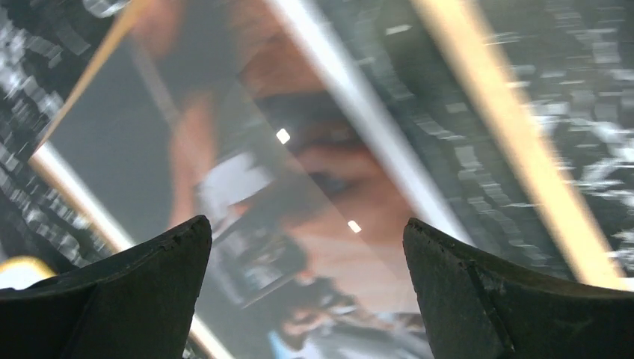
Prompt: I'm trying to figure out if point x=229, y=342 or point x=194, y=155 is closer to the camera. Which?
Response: Point x=194, y=155

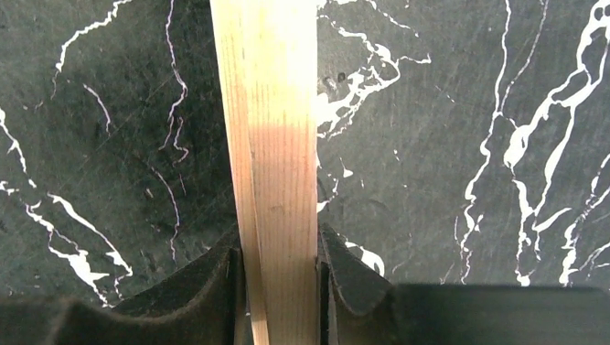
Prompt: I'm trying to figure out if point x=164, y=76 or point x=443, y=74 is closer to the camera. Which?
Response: Point x=164, y=76

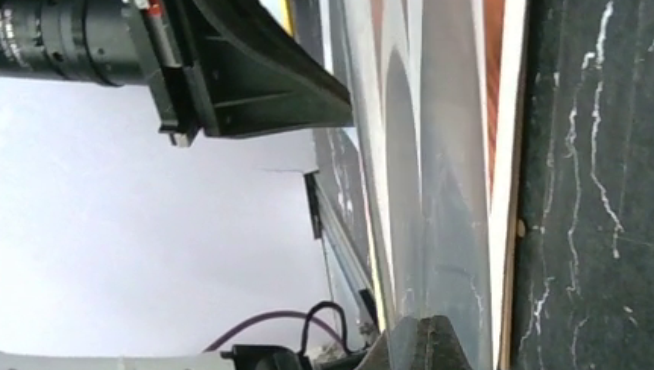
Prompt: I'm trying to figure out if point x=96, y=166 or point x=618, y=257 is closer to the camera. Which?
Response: Point x=618, y=257

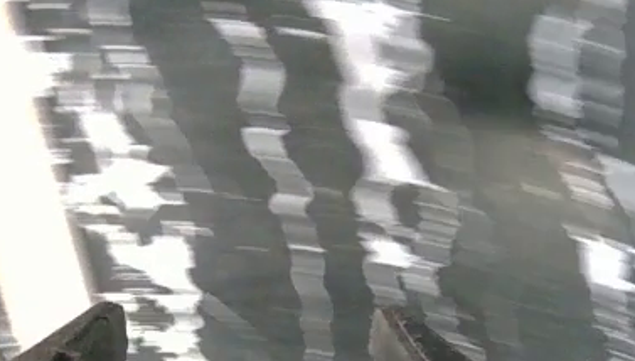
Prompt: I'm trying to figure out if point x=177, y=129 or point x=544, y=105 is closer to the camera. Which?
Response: Point x=544, y=105

